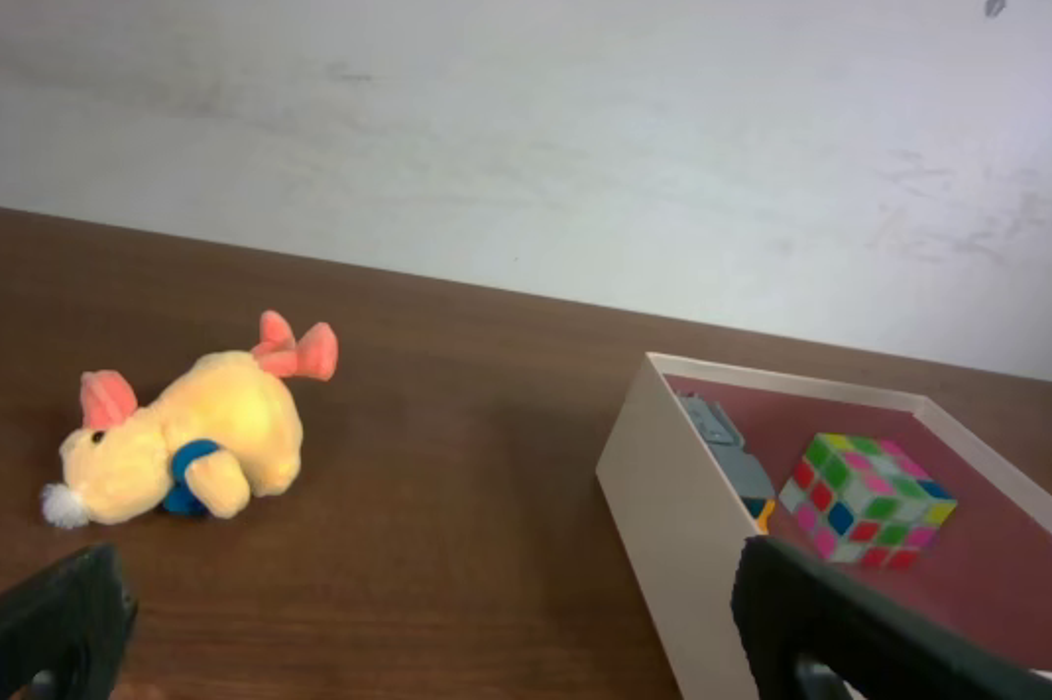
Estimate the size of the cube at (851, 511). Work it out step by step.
True size ≈ 8.1 cm
Opposite edges: (817, 548), (906, 452)
Size in the image = √((906 - 817)² + (548 - 452)²) = 131 px
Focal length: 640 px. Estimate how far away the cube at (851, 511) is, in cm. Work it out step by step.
Distance = focal length × true size / size in the image = 640 × 8.1 / 131 = 39.6 cm
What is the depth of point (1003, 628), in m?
0.33
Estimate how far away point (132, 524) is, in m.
0.30
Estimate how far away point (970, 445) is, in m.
0.36
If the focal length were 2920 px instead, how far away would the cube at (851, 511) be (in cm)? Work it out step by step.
Distance = focal length × true size / size in the image = 2920 × 8.1 / 131 = 180.5 cm
